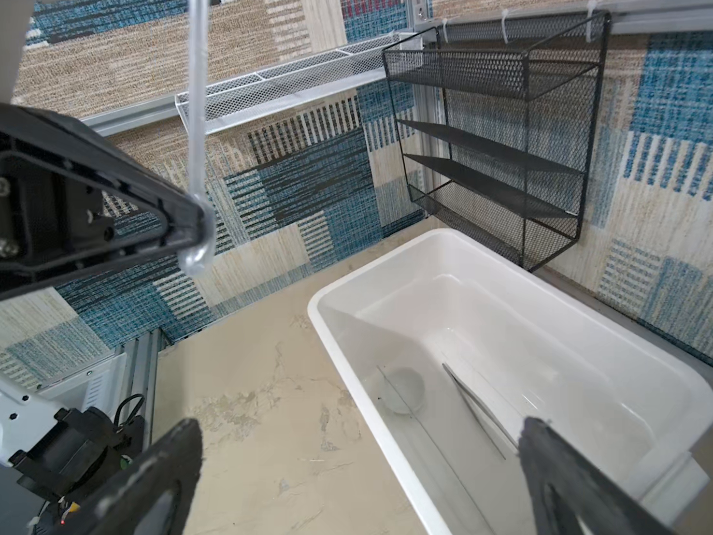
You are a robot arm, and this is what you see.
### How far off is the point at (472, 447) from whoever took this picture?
Approx. 409 mm.

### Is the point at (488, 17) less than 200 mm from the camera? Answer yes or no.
No.

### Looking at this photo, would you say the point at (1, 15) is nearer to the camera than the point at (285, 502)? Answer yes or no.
Yes.

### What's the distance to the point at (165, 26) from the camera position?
Approx. 517 mm.

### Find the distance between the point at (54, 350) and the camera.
Approx. 674 mm.

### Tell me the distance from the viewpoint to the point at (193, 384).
Approx. 599 mm.

